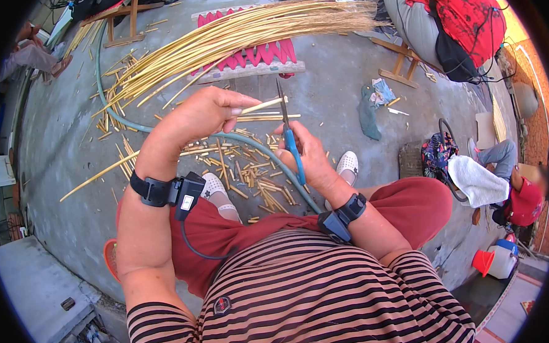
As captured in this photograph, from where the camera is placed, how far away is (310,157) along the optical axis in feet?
0.977

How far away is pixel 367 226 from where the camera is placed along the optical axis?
0.981ft

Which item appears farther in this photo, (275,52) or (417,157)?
(417,157)

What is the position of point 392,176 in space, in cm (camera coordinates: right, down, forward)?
(56.2, 2.2, 78.3)

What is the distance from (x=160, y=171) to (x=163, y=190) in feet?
0.083

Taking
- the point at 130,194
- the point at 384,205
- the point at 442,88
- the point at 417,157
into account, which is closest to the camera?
the point at 130,194

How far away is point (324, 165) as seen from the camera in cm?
30.6

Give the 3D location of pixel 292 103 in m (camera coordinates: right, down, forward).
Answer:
(0.070, -0.261, 0.700)

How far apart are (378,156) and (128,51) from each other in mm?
1357

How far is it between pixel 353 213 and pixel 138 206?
32.9cm

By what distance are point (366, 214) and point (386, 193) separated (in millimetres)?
151

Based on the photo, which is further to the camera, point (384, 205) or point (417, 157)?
point (417, 157)

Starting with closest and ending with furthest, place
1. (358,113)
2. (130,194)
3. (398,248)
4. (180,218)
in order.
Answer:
(130,194) → (180,218) → (398,248) → (358,113)

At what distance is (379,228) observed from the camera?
0.965ft

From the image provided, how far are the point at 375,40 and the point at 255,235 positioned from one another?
3.530 feet

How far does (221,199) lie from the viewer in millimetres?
644

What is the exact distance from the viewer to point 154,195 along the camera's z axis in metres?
0.201

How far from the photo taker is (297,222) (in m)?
0.367

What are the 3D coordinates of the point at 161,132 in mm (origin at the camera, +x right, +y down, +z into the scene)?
(-131, -45, 190)

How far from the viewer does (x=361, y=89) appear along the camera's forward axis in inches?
28.91

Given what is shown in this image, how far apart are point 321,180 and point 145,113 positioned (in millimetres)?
756

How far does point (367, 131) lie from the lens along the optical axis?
2.409 ft
